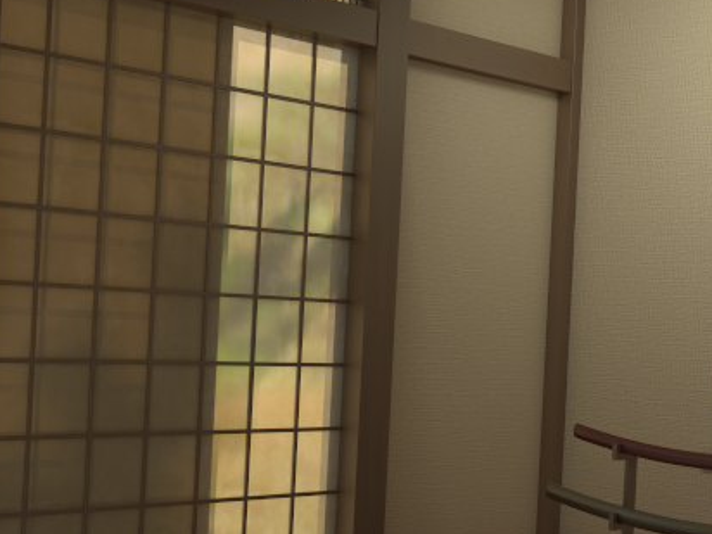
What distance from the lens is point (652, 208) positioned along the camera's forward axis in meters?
6.85

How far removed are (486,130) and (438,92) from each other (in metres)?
0.37

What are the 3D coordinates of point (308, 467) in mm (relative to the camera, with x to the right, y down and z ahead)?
(-185, 775, 5916)

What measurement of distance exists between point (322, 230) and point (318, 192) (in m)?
0.15

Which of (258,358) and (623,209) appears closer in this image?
(258,358)

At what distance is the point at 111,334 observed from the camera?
5.16m

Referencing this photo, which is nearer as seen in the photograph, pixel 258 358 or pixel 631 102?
pixel 258 358

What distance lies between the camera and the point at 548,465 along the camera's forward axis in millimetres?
7031

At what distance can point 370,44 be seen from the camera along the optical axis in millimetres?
6012

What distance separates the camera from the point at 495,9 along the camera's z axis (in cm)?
674

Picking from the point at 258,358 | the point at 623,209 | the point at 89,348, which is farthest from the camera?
the point at 623,209

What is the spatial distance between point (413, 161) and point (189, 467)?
1.68 m

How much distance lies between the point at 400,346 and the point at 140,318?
1.40 meters

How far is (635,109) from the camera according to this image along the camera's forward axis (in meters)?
6.94

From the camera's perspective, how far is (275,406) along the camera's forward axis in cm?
577

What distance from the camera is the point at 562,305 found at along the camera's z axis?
7.04m

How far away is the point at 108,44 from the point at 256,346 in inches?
50.3

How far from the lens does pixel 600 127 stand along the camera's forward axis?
7.05 meters

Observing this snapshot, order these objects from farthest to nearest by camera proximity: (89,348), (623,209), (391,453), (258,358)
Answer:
(623,209), (391,453), (258,358), (89,348)

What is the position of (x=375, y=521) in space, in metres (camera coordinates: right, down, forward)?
(0.08, 1.01, 6.08)

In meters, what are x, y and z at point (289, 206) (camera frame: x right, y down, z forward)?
(-0.25, -0.23, 5.81)

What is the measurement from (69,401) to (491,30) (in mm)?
2716

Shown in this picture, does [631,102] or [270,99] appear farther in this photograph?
[631,102]
